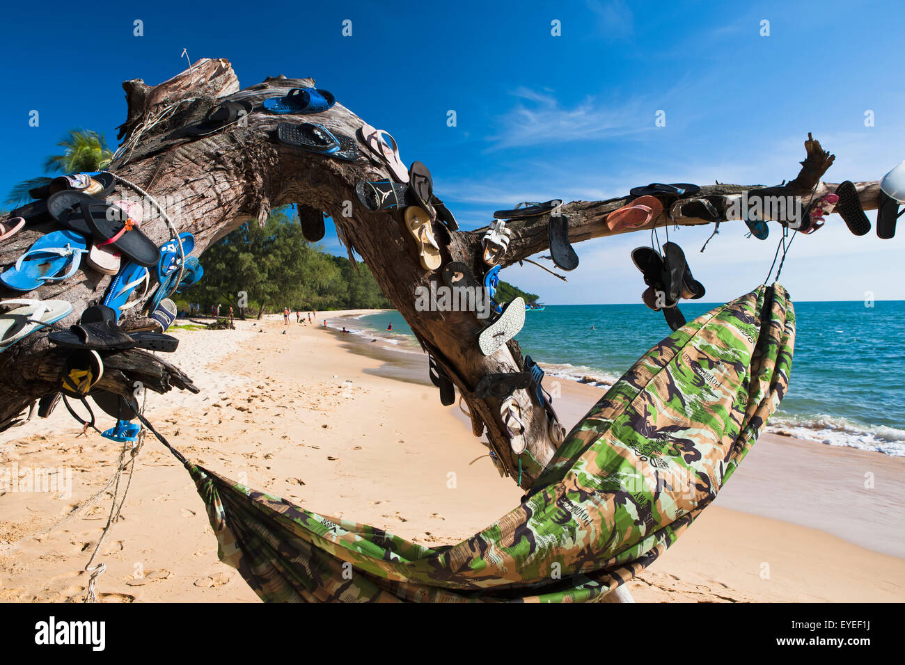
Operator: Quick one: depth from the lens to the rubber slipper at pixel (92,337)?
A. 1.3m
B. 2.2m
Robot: A.
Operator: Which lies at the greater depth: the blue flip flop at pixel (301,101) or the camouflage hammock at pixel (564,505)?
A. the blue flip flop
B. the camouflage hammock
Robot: A.
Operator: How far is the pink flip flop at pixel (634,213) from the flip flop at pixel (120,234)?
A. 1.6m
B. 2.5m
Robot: A.
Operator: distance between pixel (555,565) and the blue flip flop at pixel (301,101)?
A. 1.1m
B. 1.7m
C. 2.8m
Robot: B.
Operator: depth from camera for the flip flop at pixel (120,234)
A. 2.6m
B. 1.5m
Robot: B.
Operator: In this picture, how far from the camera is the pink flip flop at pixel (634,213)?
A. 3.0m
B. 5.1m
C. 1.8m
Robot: C.
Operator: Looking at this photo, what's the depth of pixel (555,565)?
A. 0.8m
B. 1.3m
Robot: B.
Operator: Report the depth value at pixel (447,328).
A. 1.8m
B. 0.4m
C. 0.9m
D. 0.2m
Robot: A.
